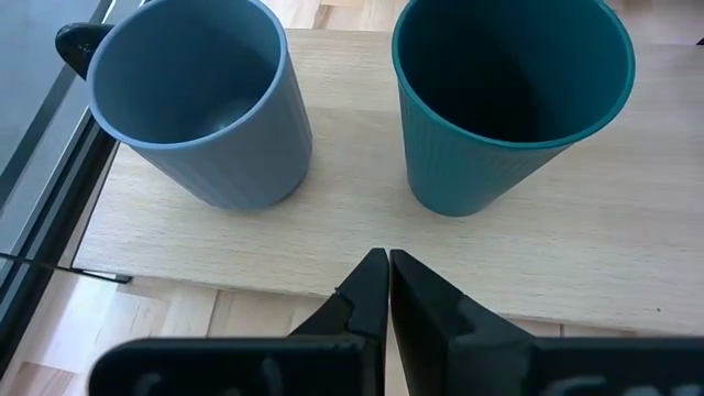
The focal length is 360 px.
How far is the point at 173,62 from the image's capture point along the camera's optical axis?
0.604 ft

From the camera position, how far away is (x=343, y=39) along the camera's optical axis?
0.269m

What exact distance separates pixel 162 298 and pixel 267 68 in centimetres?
17.5

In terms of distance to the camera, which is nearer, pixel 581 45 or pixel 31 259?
pixel 581 45

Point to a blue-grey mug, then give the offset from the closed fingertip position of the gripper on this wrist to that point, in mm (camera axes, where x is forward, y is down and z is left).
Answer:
(204, 105), offset (103, -77, 101)

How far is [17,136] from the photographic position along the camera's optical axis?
135.3 cm

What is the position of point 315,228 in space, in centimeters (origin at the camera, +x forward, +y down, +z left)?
(21.7, 1.6, 2.4)

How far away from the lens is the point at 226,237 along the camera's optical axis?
0.218 metres

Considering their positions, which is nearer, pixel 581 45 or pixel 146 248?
pixel 581 45

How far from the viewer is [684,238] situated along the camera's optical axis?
0.203 m

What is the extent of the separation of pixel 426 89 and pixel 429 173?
0.148 feet

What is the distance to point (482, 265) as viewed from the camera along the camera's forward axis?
204 millimetres

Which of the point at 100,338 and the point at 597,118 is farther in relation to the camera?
the point at 100,338

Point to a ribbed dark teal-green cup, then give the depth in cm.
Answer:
(508, 99), 18.4 cm

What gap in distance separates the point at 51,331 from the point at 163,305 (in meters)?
0.079

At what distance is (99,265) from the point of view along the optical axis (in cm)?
21.5

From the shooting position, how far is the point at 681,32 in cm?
30.9

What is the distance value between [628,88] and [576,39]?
3.7 cm

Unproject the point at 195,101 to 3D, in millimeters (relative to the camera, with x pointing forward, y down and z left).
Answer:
(208, -59, 94)
